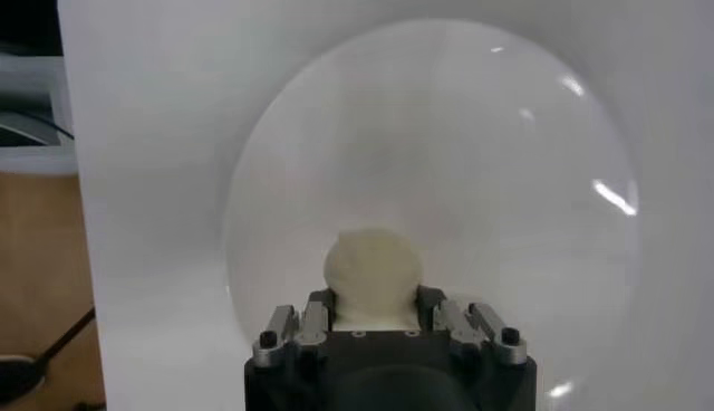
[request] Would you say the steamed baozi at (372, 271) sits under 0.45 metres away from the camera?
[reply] yes
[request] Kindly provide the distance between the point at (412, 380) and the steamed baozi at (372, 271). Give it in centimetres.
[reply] 9.9 centimetres
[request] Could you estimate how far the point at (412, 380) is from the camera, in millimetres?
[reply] 129 millimetres
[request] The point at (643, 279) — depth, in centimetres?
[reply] 30.8 centimetres
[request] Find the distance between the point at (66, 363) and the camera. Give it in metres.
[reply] 0.951 metres
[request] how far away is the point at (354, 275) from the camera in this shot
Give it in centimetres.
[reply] 22.3 centimetres
